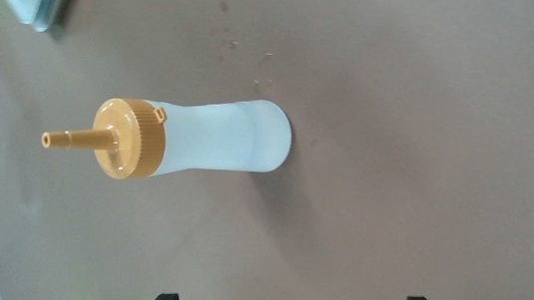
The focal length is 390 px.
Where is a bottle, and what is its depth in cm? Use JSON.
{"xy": [141, 138], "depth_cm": 23.7}
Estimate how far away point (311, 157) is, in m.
0.363
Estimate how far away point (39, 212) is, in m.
0.623
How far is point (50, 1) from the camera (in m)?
0.515
